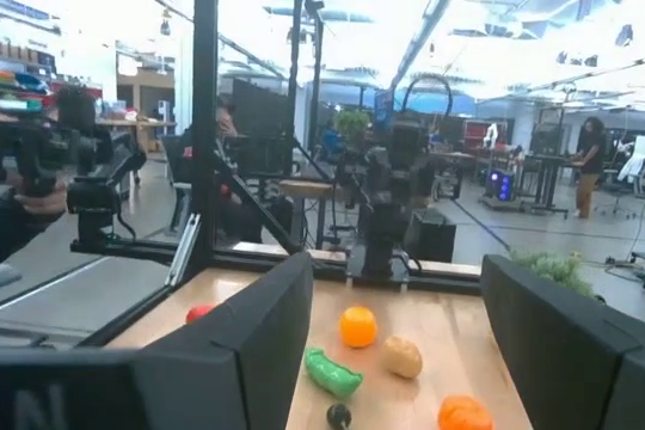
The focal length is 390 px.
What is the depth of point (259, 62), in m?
4.37
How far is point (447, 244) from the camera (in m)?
2.63
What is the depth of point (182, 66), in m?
4.69
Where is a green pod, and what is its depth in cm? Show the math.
Pixel: (332, 372)
Endpoints: (321, 387), (336, 362)
Apparent span = √((336 − 321)² + (387 − 362)²) = 29 px
Physical span ≈ 3.2 cm
Depth = focal length × physical span / apparent span = 390 × 3.2 / 29 = 43.0 cm
